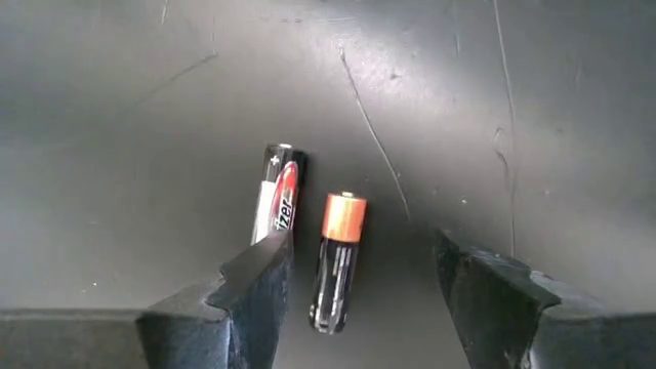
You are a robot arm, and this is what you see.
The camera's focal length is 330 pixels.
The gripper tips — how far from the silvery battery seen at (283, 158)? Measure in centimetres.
4.3 cm

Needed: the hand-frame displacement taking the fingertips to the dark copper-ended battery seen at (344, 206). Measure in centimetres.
left: 0.5 cm, up: 0.6 cm, forward: 1.5 cm

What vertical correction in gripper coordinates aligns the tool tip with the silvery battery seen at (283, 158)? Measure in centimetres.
up: 2.2 cm

